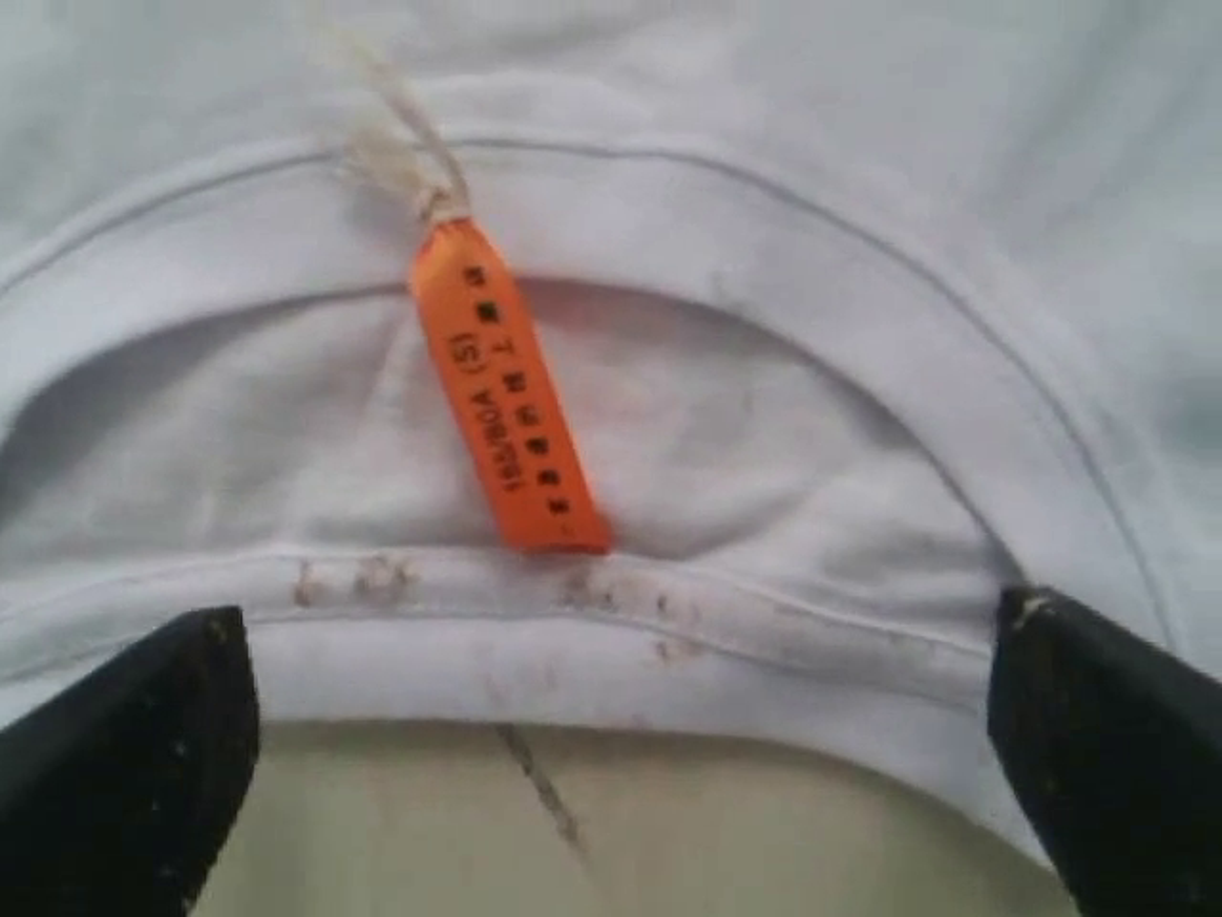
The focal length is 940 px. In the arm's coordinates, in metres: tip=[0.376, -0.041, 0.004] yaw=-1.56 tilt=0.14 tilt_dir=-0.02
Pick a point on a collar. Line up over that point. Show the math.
Collar: at (631, 633)
Where the gripper would land: (617, 580)
Offset right in the image ≈ 0.002 m
Offset up in the image ≈ -0.009 m
Image right, in the arm's axes = (cos(yaw), sin(yaw)) = (cos(-1.56), sin(-1.56)) = (0.011, -1.000)
Image up, in the arm's axes = (-sin(yaw), cos(yaw)) = (1.000, 0.011)
Move = offset right * image right + offset up * image up = 0.002 * (0.011, -1.000) + (-0.009) * (1.000, 0.011) = (-0.009, -0.002) m
Goal = tip + move = (0.376, -0.041) + (-0.009, -0.002) = (0.367, -0.043) m
Length of the move = sqrt((-0.009)^2 + (-0.002)^2) = 0.009 m
Lined up before moving (within 0.02 m)? 0.009 < 0.02, so yes
